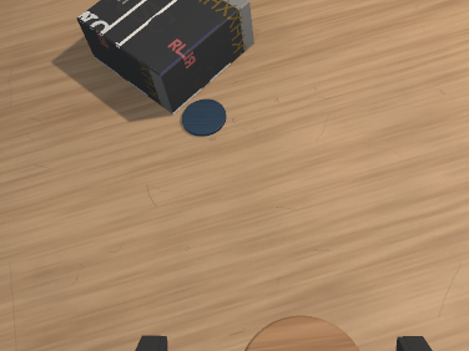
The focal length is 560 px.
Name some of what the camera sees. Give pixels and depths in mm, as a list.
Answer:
- coin [203, 117]: 301 mm
- box [169, 31]: 297 mm

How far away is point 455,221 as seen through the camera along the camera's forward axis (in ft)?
0.84

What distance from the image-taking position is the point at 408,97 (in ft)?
0.97

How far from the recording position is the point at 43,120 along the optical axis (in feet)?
1.03

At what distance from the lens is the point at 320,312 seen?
0.24 meters

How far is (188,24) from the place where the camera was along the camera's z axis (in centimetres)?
29.8

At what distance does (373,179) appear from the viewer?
0.892 ft

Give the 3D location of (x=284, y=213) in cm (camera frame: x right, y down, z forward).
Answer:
(2.4, 1.8, 26.7)

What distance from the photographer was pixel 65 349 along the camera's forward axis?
0.797ft

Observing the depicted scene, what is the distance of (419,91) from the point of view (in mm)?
297
